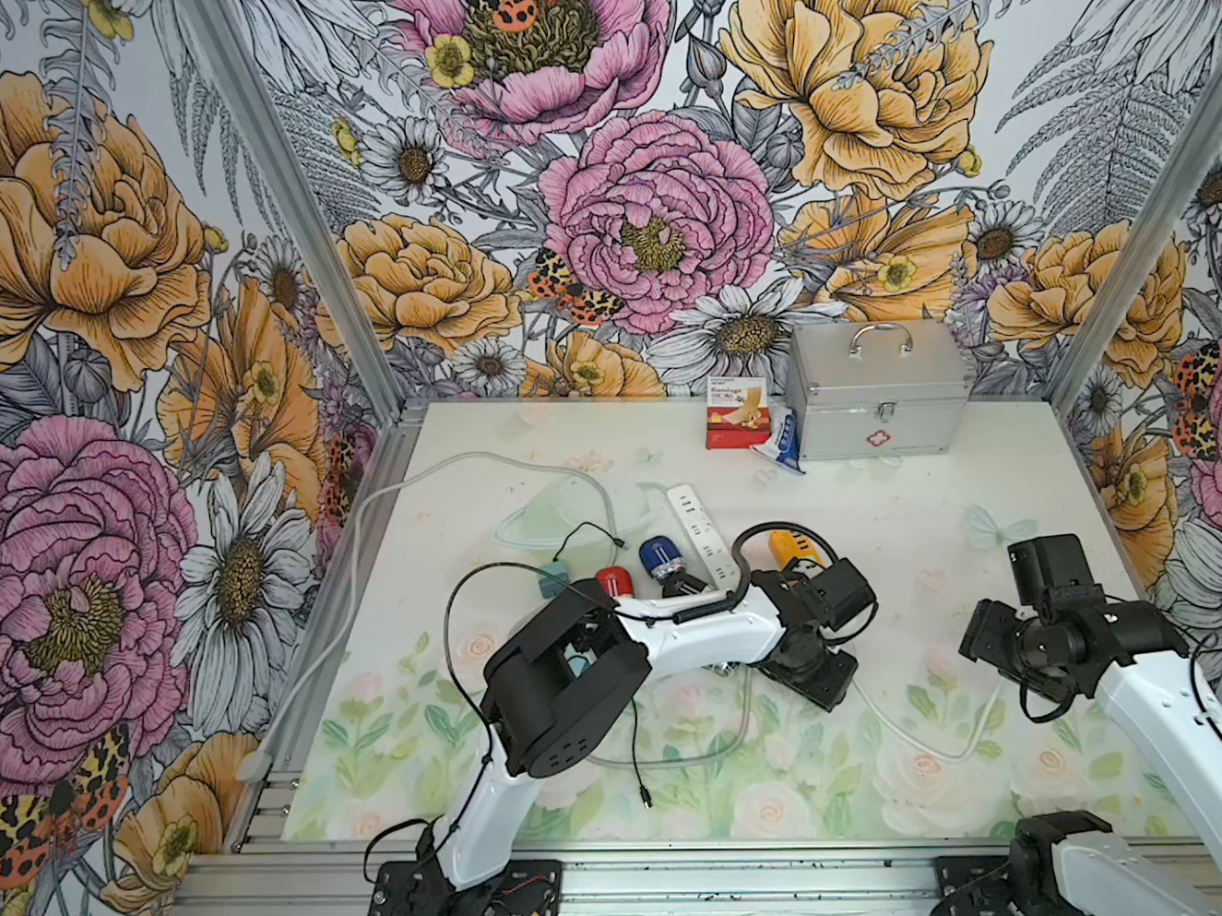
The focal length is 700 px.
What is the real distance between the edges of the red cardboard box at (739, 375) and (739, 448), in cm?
14.5
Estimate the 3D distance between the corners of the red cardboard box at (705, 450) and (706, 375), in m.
0.141
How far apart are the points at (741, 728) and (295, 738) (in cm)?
56.4
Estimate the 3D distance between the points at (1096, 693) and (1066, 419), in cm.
83.1
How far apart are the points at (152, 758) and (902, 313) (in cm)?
112.8
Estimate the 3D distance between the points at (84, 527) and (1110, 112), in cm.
123.4
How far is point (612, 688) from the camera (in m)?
0.495
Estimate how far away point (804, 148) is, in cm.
93.3
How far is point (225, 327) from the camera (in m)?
0.838
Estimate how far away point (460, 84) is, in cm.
86.8
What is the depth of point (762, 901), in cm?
77.1
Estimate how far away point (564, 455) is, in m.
1.160
